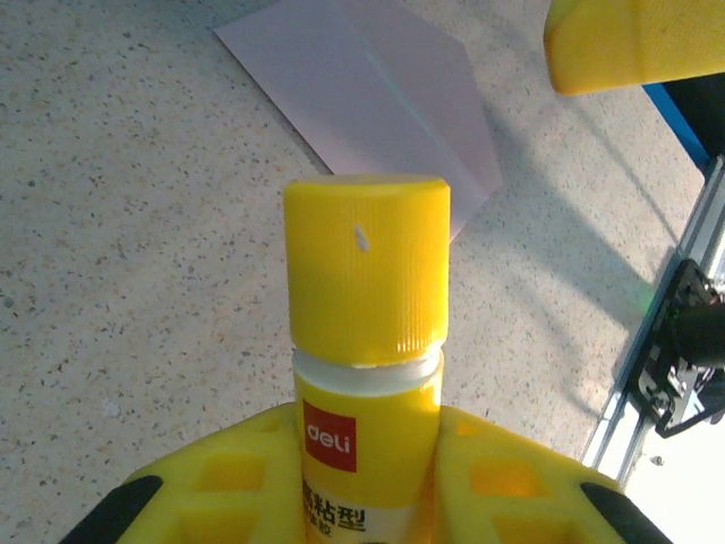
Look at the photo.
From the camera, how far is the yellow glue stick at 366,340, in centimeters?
6.0 centimeters
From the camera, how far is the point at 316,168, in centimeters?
30.8 centimeters
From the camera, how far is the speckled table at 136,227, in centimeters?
24.6 centimeters
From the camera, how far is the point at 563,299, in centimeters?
39.4 centimeters
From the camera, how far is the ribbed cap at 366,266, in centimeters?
5.7 centimeters
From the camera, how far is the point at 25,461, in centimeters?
20.2 centimeters
